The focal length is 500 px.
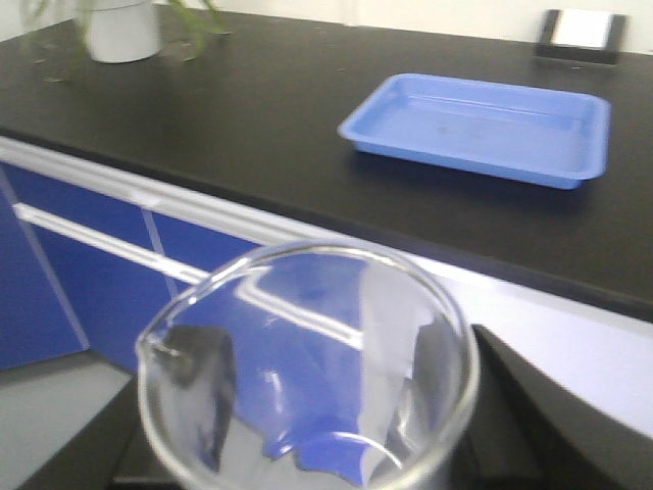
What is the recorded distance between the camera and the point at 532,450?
0.275 feet

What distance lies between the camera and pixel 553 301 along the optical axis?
500 mm

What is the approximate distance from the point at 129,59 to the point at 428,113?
64.5cm

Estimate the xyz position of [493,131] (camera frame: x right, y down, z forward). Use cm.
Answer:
(24.4, -14.2, 73.8)

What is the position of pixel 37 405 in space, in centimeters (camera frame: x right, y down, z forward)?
(-72.6, 44.6, 128.3)

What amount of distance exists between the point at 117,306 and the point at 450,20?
94.9cm

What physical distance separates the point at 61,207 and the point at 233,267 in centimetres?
94.5

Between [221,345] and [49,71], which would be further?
[49,71]

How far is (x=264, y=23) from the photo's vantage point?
49.16 inches

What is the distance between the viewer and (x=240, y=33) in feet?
3.915

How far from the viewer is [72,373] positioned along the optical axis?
4.443 ft

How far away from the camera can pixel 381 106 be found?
787 mm

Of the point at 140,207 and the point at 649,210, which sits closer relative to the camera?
the point at 649,210

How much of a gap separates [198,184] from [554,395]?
2.039 feet

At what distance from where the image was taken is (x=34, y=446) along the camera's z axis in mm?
1195

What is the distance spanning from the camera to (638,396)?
52.5 centimetres
